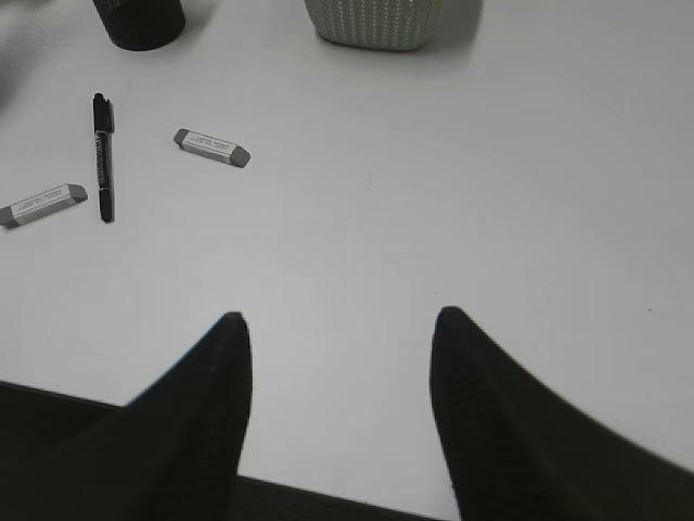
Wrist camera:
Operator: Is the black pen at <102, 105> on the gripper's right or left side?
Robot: left
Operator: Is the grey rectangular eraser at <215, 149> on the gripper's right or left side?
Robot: left
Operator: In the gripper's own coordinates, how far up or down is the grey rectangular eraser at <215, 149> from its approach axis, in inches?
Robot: down by 1.7
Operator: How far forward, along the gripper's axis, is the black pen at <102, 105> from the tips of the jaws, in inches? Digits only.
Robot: 15.2
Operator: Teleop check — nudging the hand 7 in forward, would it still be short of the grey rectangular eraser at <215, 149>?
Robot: Yes
